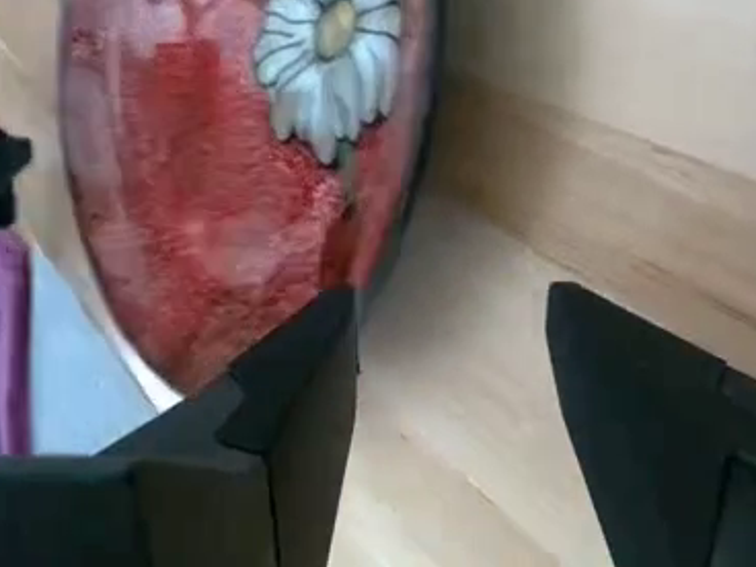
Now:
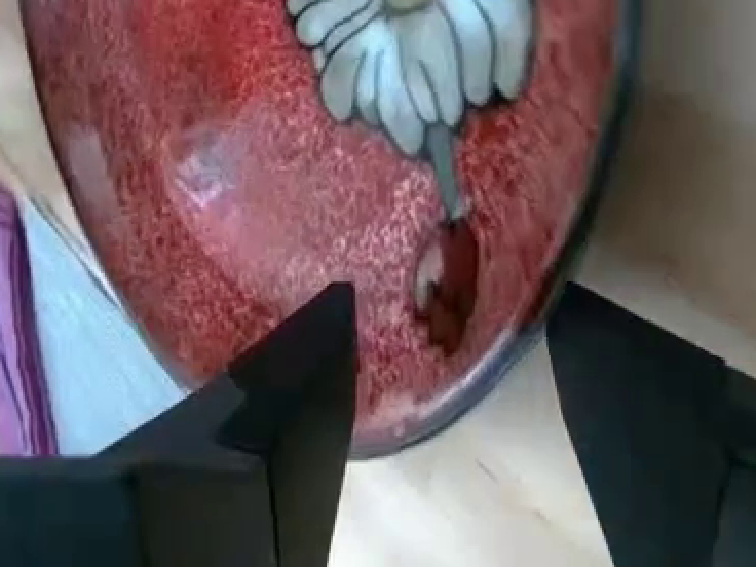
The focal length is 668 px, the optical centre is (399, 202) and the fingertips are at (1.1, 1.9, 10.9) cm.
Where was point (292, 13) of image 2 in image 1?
[256, 60]
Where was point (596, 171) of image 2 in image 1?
[422, 143]
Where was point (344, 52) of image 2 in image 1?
[288, 88]
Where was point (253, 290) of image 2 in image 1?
[213, 284]
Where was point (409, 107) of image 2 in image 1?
[328, 128]
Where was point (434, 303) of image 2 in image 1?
[326, 271]
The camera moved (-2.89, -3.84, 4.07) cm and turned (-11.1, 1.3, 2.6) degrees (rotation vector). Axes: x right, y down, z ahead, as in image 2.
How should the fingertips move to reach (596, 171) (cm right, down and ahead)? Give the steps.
Match in image 1: (422, 143)
Lens distortion: small
Without the rotation = (422, 143) rotated by (11.1, -1.3, -2.6) degrees = (402, 8)
Parallax in x = 402 - 596 = -194 px
Pixels from centre = 402 - 399 = 3 px
Depth = (focal length * move right - pixels from centre * move ahead) / parallax = (668 * (-2.89) - 3 * 4.07) / (-194) = (-1930.52 - 12.21) / (-194) = -1942.73 / (-194) = 10.0 cm
Right of the camera = (x - centre x) * depth / focal length = (596 - 399) * 10.0 / 668 = 2.9 cm
Down from the camera = (y - centre y) * depth / focal length = (171 - 202) * 10.0 / 668 = -0.5 cm
From the fingertips = (right, down, depth) - fingertips = (2.9, -0.5, 10.0) - (1.1, 1.9, 10.9) = (1.8, -2.4, -0.9) cm
Between the fingers? no
